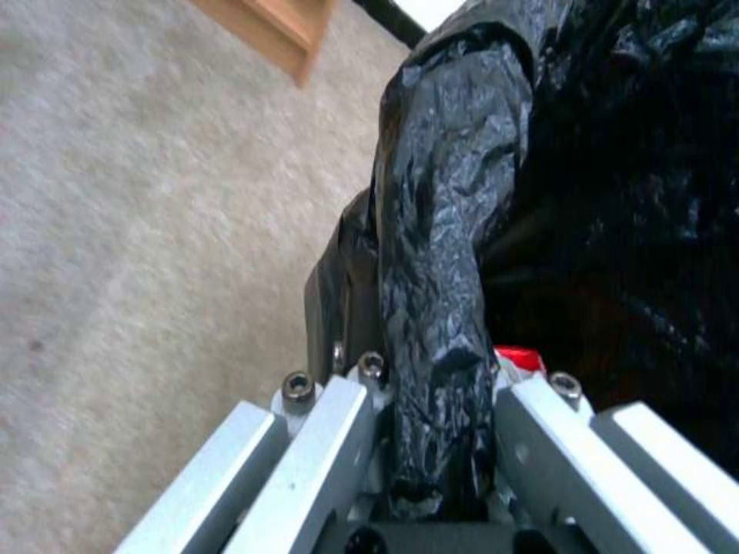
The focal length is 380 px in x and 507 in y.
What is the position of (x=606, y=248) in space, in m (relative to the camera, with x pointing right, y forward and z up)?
(0.129, 0.203, 0.011)

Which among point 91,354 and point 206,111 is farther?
point 206,111

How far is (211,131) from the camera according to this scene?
513 millimetres

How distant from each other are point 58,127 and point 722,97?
0.555 metres

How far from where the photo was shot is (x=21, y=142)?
385 mm

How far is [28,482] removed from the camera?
29.6cm

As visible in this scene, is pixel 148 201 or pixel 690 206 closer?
pixel 690 206

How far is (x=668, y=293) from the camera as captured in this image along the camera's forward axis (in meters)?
0.191

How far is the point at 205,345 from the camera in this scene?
1.327ft

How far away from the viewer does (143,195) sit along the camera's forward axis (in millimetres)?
431

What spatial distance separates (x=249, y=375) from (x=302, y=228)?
0.181 meters

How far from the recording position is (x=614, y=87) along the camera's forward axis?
0.163 meters

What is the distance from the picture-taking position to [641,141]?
6.96 inches

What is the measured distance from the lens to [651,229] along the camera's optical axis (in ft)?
0.627

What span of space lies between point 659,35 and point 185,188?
46.3cm

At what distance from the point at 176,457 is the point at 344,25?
27.19 inches

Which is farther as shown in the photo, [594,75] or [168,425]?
[168,425]

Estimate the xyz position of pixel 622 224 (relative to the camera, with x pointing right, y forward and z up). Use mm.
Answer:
(134, 197, 21)

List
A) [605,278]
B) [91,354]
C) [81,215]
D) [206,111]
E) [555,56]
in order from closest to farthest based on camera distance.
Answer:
[555,56]
[605,278]
[91,354]
[81,215]
[206,111]

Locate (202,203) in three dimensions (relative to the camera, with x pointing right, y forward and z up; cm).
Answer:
(-20.6, 46.6, 6.8)

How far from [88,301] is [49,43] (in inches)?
10.19

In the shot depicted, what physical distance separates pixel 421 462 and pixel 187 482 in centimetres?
4.9

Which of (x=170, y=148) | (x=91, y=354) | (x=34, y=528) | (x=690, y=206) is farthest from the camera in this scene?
(x=170, y=148)
